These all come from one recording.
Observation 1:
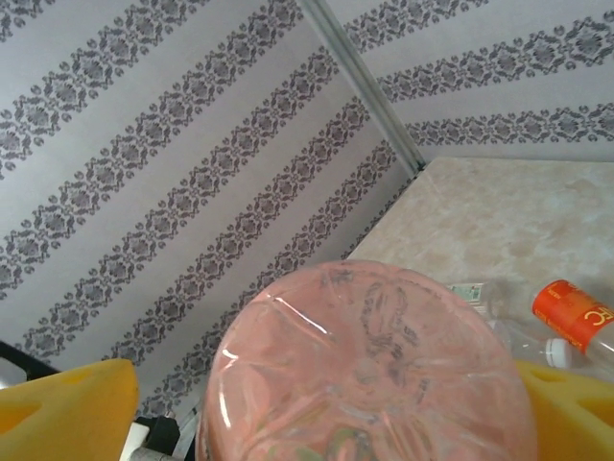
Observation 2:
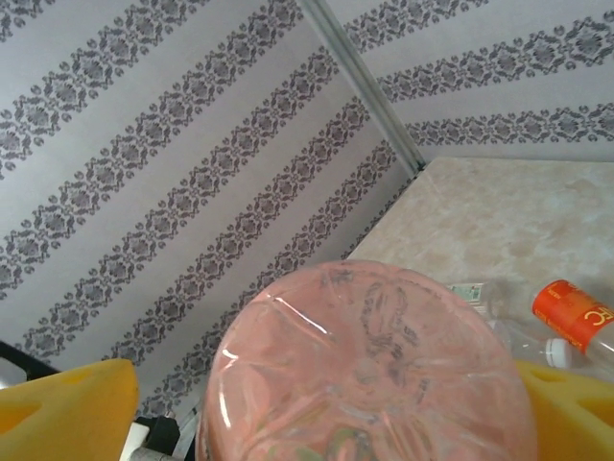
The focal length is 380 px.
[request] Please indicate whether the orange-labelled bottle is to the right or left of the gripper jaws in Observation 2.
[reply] right
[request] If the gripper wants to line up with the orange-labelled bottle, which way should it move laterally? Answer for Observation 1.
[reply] right
